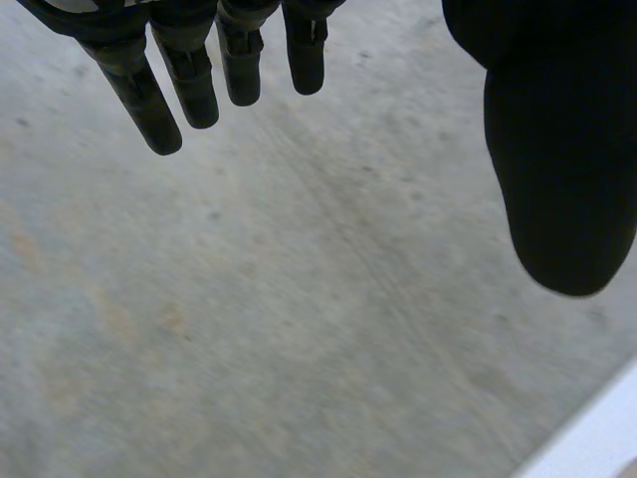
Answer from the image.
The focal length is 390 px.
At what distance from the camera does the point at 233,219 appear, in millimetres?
517 millimetres
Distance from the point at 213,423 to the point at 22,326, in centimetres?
25.8 centimetres
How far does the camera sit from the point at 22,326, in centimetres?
46.5 centimetres
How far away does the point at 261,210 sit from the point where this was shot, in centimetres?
52.3 centimetres
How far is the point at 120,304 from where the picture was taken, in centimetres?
48.1 centimetres
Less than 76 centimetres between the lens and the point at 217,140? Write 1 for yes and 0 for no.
1
